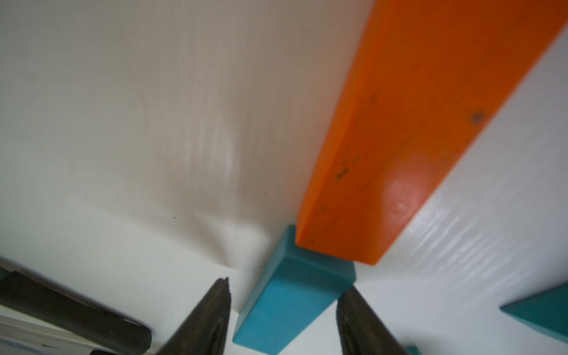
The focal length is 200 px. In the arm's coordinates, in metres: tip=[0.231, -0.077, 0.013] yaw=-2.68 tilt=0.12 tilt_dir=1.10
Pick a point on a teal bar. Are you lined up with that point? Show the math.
Teal bar: pixel (292, 308)
Spot straight below the gripper: (283, 288)
Offset right in the image ≈ 0.005 m
Offset up in the image ≈ -0.001 m
Image right, in the arm's axes = (cos(yaw), sin(yaw)) = (cos(-2.68), sin(-2.68)) = (-0.895, -0.445)
Image up, in the arm's axes = (-sin(yaw), cos(yaw)) = (0.445, -0.895)
Move = offset right × image right + offset up × image up = 0.005 × (-0.895, -0.445) + (-0.001) × (0.445, -0.895) = (-0.005, -0.001) m
Target = tip + move = (0.231, -0.077) + (-0.005, -0.001) = (0.226, -0.078) m
Distance to move = √((-0.005)² + (-0.001)²) = 0.005 m
Lined up (within 0.02 m)? 0.005 < 0.02, so yes
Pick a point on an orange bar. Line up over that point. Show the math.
Orange bar: pixel (399, 138)
Spot straight below the gripper: (283, 288)
Offset right in the image ≈ 0.028 m
Offset up in the image ≈ 0.077 m
Image right, in the arm's axes = (cos(yaw), sin(yaw)) = (cos(-2.68), sin(-2.68)) = (-0.895, -0.445)
Image up, in the arm's axes = (-sin(yaw), cos(yaw)) = (0.445, -0.895)
Move = offset right × image right + offset up × image up = 0.028 × (-0.895, -0.445) + 0.077 × (0.445, -0.895) = (0.009, -0.081) m
Target = tip + move = (0.231, -0.077) + (0.009, -0.081) = (0.240, -0.158) m
Distance to move = √(0.009² + (-0.081)²) = 0.081 m
Already lined up (within 0.02 m)? 0.081 ≥ 0.02, so no
